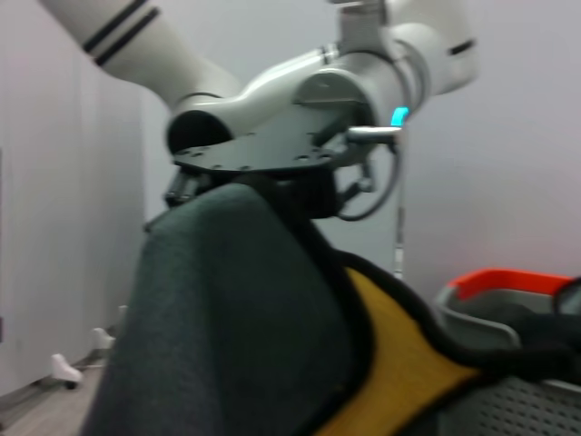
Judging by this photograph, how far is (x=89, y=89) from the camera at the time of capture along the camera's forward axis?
2.599m

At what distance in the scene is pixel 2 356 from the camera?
6.957ft

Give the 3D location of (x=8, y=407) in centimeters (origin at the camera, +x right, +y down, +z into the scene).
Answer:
(-111.5, 72.6, 214.6)

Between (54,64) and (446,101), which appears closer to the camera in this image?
(446,101)

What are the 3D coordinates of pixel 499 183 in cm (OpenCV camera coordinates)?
(26.2, -4.8, 71.4)

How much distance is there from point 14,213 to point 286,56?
1761mm

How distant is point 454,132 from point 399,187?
0.099 meters

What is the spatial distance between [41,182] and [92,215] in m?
0.414

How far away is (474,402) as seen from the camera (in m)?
0.491

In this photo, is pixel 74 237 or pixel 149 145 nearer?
pixel 149 145

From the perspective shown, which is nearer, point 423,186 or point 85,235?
point 423,186

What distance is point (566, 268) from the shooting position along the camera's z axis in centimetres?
71.3

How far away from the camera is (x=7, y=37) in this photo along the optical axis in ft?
6.728

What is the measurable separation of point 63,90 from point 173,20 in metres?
1.851

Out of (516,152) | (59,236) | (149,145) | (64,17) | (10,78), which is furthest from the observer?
(59,236)

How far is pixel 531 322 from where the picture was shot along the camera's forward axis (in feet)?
1.642

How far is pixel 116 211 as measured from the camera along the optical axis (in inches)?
114.19

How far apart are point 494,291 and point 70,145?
2.227 m

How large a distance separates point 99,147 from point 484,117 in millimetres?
2343

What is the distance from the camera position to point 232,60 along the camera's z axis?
0.767m

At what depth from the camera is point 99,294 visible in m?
2.784

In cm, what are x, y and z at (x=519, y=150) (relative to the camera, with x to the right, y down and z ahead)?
(28.4, -8.9, 70.5)

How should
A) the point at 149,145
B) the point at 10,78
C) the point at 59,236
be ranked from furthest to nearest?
the point at 59,236 → the point at 10,78 → the point at 149,145
